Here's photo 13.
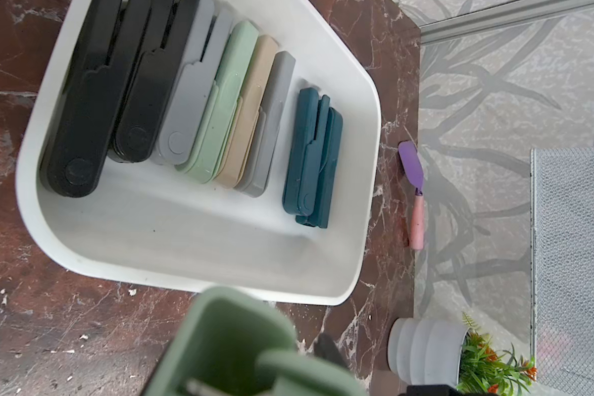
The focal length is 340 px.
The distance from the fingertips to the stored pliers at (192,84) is 8.5 inches.
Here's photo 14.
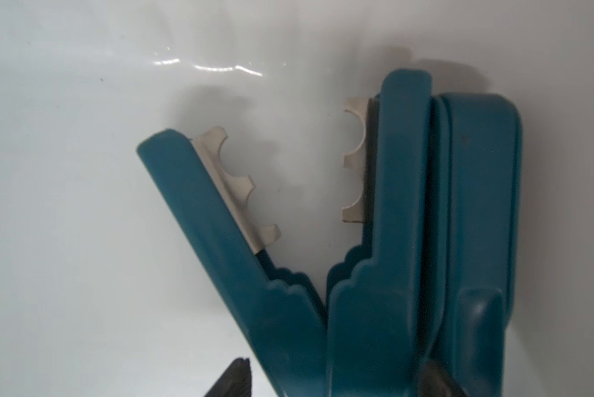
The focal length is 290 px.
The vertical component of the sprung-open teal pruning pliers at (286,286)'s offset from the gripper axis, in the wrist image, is 0.9 inches up.
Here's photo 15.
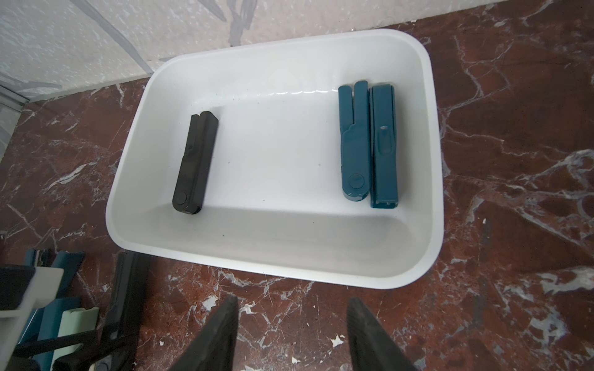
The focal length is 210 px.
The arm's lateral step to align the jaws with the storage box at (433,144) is 4.9 inches to the right.
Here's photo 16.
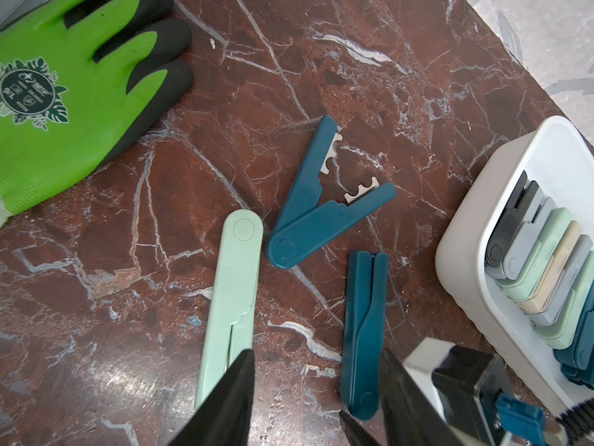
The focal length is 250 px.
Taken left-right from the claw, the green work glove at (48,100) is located 7.0 inches to the left.
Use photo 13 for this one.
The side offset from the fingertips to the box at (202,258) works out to 1.7 inches to the left.
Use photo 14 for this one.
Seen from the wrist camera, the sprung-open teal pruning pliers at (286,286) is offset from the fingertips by 0.6 inches to the left.
